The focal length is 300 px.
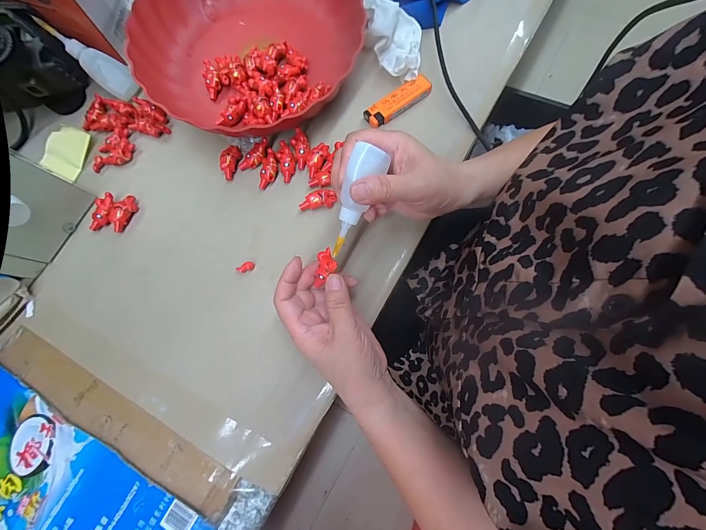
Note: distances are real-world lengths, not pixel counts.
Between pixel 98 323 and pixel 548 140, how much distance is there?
454mm

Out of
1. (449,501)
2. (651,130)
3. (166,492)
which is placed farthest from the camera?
(166,492)

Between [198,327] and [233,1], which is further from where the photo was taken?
[233,1]

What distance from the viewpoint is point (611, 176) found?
0.18 m

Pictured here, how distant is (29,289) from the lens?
0.32 meters

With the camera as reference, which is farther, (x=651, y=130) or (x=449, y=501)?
(x=449, y=501)

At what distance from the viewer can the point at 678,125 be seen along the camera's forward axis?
0.17m

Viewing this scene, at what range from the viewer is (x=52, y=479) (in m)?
0.28

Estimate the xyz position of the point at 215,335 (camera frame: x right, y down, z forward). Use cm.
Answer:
(-13.5, 7.0, 30.1)

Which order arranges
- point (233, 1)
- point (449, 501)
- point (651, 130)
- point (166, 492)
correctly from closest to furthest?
1. point (651, 130)
2. point (449, 501)
3. point (166, 492)
4. point (233, 1)

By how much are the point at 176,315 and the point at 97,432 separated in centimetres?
12.5

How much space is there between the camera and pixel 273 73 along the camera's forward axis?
33.3 cm

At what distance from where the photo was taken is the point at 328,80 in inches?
14.20

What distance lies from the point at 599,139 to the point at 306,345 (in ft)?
0.86

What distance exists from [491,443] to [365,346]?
10.4 centimetres

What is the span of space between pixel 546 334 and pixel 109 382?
14.92 inches

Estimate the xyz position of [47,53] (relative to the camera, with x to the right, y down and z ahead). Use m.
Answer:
(-0.322, -0.223, 0.321)

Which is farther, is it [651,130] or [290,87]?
[290,87]

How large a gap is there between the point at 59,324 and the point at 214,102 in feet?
0.95

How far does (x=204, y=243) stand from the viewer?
1.072 feet

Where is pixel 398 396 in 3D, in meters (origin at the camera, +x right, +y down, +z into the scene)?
(0.041, 0.116, 0.268)

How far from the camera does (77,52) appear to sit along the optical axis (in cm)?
33.3

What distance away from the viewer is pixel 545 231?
7.91 inches
